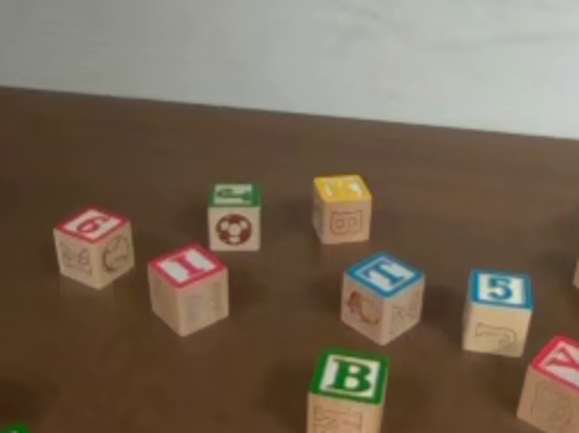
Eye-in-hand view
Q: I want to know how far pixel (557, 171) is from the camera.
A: 54.9 centimetres
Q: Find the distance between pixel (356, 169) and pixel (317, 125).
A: 8.2 centimetres
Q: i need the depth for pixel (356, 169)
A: 54.8 centimetres
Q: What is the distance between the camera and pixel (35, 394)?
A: 34.6 centimetres
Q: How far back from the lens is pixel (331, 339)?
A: 38.0 centimetres
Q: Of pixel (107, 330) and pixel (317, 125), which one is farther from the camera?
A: Pixel (317, 125)
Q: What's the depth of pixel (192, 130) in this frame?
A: 60.2 centimetres
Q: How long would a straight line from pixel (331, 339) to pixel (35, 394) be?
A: 14.2 centimetres
